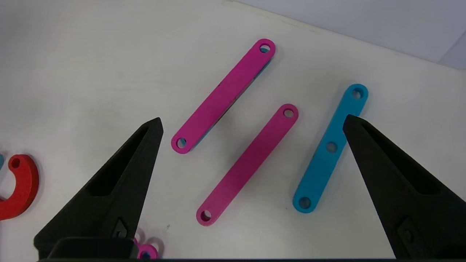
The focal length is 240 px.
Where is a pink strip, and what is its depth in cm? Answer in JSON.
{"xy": [274, 131], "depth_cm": 20.3}
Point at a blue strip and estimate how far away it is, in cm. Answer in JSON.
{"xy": [322, 164], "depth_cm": 19.3}
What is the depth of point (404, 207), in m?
0.080
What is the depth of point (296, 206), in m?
0.191
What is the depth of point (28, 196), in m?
0.227
